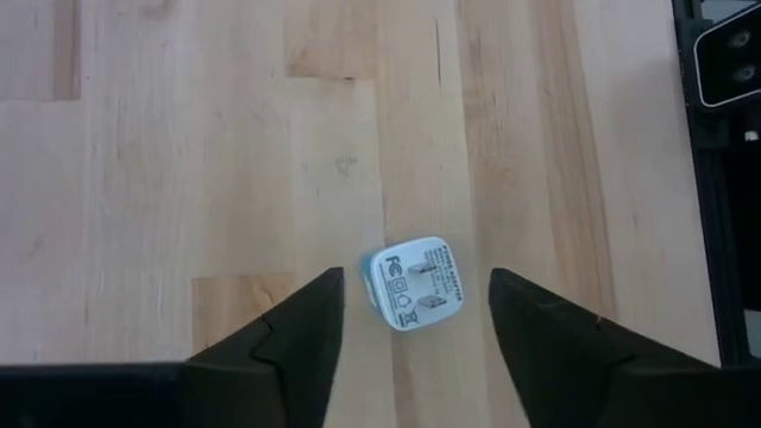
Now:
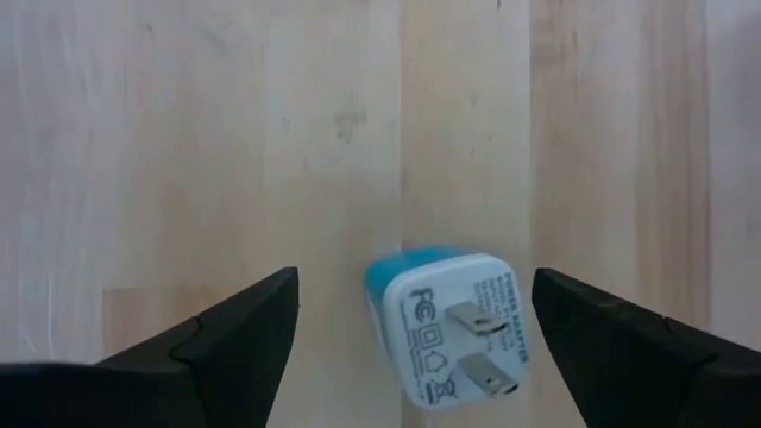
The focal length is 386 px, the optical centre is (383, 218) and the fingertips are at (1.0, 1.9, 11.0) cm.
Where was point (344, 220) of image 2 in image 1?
[344, 225]
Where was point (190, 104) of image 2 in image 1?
[244, 159]
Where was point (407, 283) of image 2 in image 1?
[383, 254]
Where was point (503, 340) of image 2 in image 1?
[445, 287]
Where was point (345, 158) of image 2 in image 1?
[344, 186]
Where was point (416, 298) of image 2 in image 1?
[389, 262]
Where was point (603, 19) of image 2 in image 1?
[512, 84]
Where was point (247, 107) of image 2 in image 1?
[279, 159]
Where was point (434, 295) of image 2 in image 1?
[400, 259]
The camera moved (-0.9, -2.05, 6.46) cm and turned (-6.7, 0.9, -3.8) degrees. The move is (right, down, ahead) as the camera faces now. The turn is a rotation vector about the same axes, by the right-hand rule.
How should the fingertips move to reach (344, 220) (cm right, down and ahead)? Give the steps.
In image 1: (344, 225)
Lens distortion: small
Corrected for the turn = (344, 225) rotated by (6.7, -0.9, 3.8) degrees = (339, 177)
Parallax in y = 177 - 220 = -43 px
Pixels from centre = 177 - 218 = -41 px
Depth = (focal length * move down - pixels from centre * move ahead) / parallax = (386 * (-2.05) - (-41) * 6.46) / (-43) = (-791.3 - (-264.86)) / (-43) = -526.44 / (-43) = 12.2 cm
Right of the camera = (x - centre x) * depth / focal length = (344 - 383) * 12.2 / 386 = -1.2 cm
Down from the camera = (y - centre y) * depth / focal length = (220 - 218) * 12.2 / 386 = 0.1 cm
From the fingertips = (right, down, depth) - fingertips = (-1.2, 0.1, 12.2) - (1.0, 1.9, 11.0) = (-2.2, -1.8, 1.2) cm
Between the fingers? no
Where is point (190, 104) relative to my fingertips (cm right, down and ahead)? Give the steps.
In image 1: (244, 159)
Lens distortion: small
Corrected for the turn = (244, 159) rotated by (6.7, -0.9, 3.8) degrees = (239, 102)
Parallax in x = 239 - 190 = 49 px
Pixels from centre = 239 - 383 = -144 px
Depth = (focal length * move right - pixels from centre * move ahead) / parallax = (386 * (-0.9) - (-144) * 6.46) / 49 = (-347.4 - (-930.24)) / 49 = 582.84 / 49 = 11.9 cm
Right of the camera = (x - centre x) * depth / focal length = (190 - 383) * 11.9 / 386 = -6.0 cm
Down from the camera = (y - centre y) * depth / focal length = (104 - 218) * 11.9 / 386 = -3.5 cm
From the fingertips = (right, down, depth) - fingertips = (-6.0, -3.5, 11.9) - (1.0, 1.9, 11.0) = (-7.0, -5.4, 0.9) cm
Between the fingers? no
